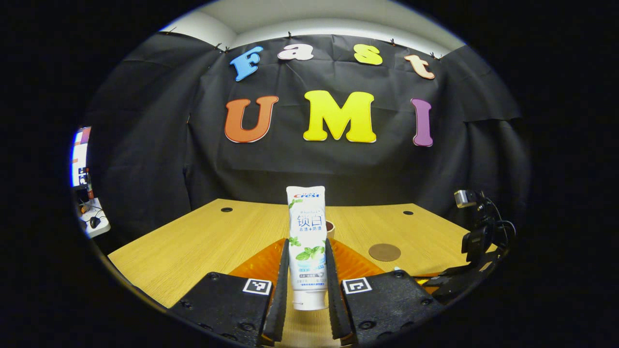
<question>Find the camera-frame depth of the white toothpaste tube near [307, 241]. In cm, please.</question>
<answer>Approximately 12.0 cm.</answer>
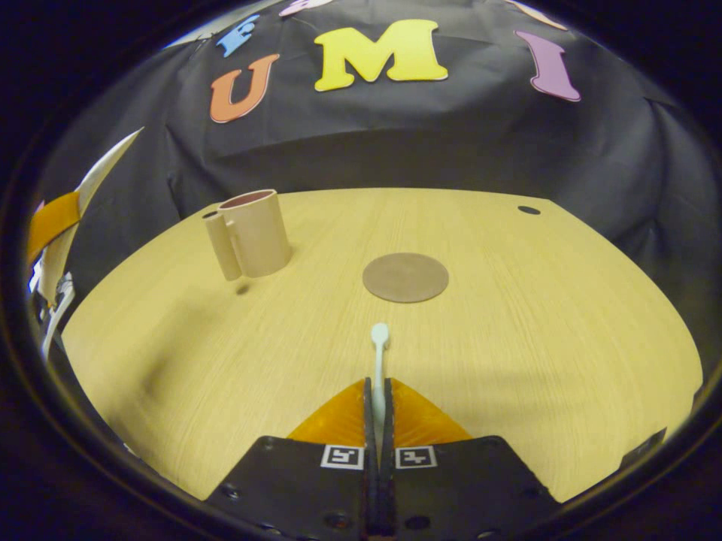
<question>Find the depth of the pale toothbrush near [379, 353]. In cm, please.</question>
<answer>Approximately 16.1 cm.</answer>
